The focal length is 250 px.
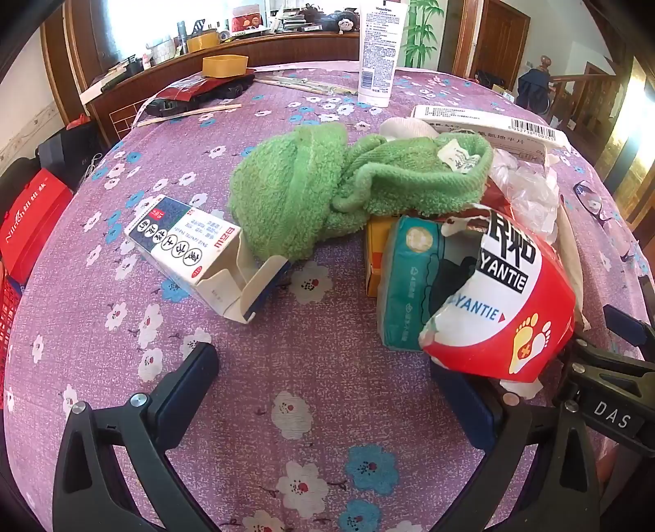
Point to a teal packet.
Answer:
(409,282)

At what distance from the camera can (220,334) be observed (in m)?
0.116

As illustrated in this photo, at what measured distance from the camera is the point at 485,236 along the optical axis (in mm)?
61

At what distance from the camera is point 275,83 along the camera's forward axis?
34.6 cm

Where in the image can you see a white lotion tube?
[379,49]

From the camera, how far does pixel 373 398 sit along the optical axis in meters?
0.101

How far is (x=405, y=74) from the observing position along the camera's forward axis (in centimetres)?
42.6

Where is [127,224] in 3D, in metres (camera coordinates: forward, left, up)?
(0.162, 0.168, 0.041)

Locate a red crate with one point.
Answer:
[8, 307]

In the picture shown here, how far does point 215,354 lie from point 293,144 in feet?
0.324

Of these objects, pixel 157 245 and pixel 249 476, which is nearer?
pixel 249 476

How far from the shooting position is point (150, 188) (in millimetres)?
186

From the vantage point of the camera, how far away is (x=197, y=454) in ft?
0.270

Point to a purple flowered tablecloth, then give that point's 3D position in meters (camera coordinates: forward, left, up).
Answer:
[310,368], at (0.108, 0.007, -0.043)

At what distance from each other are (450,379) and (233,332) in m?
0.101

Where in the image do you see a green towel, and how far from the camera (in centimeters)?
(327, 185), 9.5 centimeters

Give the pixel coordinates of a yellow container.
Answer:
(225, 66)

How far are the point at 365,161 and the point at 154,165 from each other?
246 millimetres

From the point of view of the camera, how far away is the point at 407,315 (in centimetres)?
9.2

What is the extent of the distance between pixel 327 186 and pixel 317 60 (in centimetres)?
73.4

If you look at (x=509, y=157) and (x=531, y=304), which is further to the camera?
(x=509, y=157)

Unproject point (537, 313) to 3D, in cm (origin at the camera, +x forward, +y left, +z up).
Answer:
(6.3, -7.3, -1.4)

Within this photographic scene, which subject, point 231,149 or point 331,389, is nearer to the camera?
point 331,389
